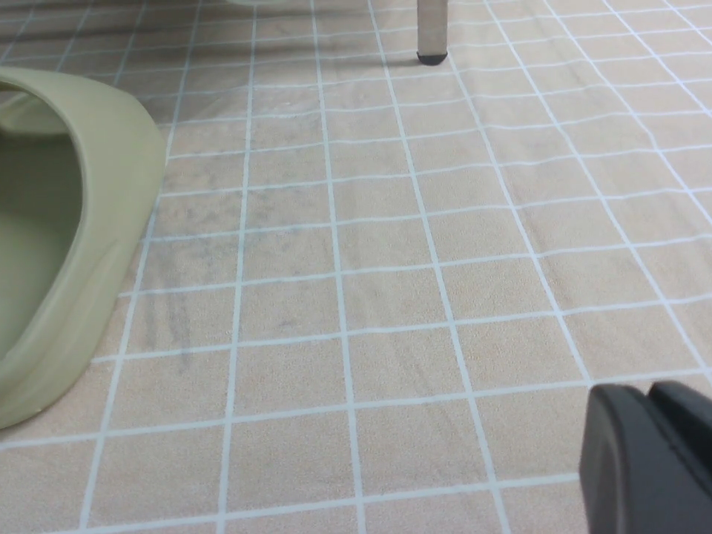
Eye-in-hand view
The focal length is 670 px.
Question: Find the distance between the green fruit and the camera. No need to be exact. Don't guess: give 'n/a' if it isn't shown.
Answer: n/a

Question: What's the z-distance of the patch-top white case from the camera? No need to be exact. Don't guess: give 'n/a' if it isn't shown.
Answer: n/a

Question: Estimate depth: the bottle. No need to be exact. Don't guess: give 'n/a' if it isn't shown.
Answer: n/a

Question: Who's closer to the camera, the rack leg or pixel (395, 274)? Don't guess: give 'n/a' if it isn't shown.
Answer: Pixel (395, 274) is nearer.

